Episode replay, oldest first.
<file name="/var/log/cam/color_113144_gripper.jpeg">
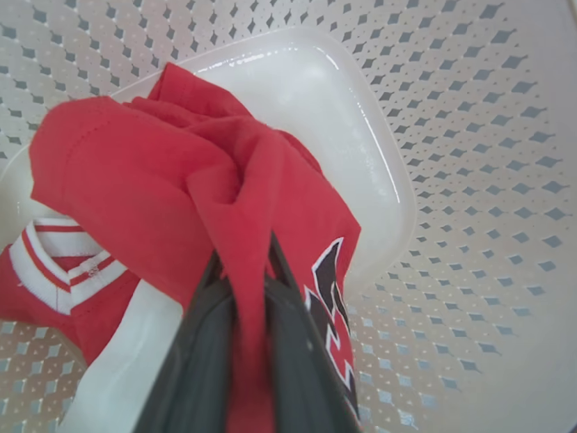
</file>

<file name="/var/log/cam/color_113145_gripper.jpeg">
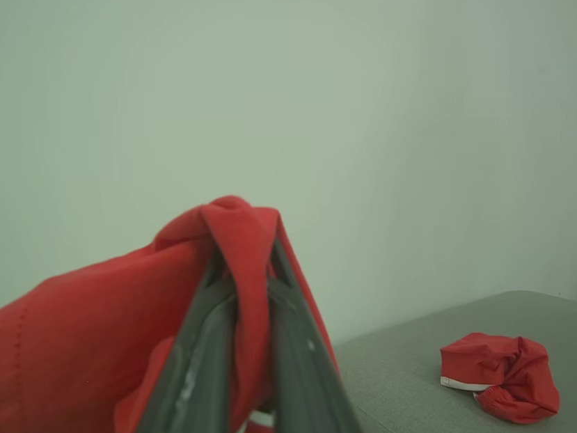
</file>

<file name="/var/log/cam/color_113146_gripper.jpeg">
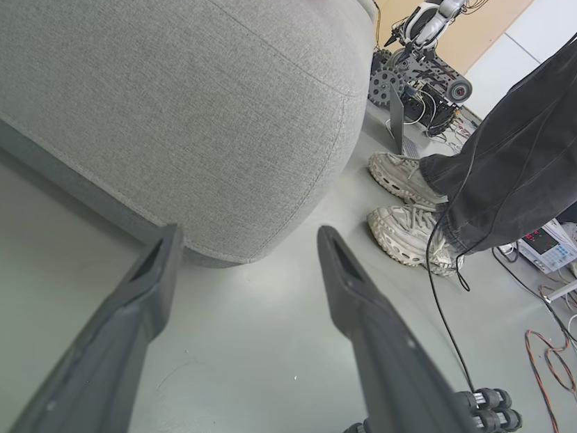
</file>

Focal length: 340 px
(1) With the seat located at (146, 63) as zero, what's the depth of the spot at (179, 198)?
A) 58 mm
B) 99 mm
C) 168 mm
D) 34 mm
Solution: A
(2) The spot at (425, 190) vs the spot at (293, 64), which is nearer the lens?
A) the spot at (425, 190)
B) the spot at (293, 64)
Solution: B
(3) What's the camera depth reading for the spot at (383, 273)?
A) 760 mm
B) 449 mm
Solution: A
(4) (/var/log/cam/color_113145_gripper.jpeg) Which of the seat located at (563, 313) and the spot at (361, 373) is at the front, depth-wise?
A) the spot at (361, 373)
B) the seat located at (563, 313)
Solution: A
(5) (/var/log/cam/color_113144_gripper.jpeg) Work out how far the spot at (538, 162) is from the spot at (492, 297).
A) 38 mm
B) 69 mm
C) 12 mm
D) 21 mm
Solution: B
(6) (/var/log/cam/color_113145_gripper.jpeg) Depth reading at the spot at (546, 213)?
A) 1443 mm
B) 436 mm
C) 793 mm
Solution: A
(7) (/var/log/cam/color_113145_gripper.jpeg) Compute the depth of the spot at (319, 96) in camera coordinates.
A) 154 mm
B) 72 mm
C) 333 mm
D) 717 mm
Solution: D
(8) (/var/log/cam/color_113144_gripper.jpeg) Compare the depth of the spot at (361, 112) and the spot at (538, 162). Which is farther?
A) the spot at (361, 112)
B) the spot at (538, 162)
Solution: A
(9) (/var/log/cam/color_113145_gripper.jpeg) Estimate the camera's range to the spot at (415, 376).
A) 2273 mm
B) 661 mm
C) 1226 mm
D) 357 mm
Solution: B
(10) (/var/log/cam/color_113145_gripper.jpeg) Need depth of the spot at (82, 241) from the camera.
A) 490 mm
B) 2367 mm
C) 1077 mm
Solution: A
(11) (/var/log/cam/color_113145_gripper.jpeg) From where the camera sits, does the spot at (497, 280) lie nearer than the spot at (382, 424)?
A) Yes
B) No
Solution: B
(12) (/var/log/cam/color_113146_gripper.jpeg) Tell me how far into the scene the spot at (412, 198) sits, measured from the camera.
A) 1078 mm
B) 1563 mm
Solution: A
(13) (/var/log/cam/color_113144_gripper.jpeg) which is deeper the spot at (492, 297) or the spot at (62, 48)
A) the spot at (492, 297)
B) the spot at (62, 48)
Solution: A
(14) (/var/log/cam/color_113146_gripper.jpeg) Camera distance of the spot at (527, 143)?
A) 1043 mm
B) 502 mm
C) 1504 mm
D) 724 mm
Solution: D
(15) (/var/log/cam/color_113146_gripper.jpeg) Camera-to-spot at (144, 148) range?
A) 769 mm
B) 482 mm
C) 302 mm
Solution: C
